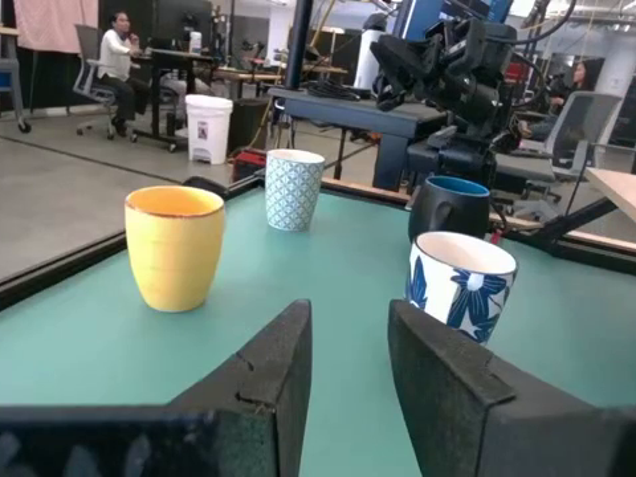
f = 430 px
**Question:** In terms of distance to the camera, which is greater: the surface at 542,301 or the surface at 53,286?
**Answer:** The surface at 542,301 is farther.

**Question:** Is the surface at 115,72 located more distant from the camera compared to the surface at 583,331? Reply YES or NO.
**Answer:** YES

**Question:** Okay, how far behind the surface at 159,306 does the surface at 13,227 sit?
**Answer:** About 182.5 cm further away.

